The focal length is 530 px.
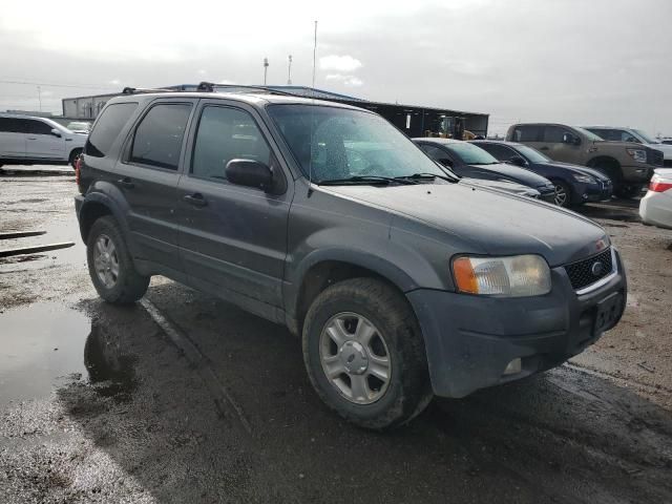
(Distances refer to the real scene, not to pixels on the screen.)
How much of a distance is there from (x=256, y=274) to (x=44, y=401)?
4.73ft

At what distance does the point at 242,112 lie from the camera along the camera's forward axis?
11.6ft

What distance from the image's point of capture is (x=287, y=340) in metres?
4.09

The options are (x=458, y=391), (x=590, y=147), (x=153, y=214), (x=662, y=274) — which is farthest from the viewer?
(x=590, y=147)

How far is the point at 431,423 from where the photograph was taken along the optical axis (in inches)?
117

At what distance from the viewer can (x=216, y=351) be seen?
385cm

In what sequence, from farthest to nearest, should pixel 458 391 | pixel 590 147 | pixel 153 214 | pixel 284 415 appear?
pixel 590 147 → pixel 153 214 → pixel 284 415 → pixel 458 391

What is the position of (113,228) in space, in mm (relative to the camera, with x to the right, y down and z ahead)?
(-1911, -203, 4520)

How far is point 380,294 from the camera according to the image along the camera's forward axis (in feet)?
8.82

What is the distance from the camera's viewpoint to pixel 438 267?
2508mm

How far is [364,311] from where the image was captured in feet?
8.94

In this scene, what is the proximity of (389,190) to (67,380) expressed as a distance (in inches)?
93.9

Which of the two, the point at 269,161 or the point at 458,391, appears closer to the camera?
the point at 458,391

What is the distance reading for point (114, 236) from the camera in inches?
177

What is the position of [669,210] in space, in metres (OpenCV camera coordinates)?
(4.57, -0.57, 7.20)

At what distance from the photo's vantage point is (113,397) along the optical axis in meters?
3.18

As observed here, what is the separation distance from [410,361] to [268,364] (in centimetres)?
137

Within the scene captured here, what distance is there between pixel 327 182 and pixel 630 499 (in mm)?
2213

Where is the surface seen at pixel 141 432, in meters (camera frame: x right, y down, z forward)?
(-1.04, 0.96, 2.80)

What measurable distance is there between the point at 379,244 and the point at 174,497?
4.92 ft

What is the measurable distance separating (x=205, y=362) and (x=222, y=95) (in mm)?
1905

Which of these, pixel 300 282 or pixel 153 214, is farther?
pixel 153 214

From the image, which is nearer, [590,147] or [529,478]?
[529,478]
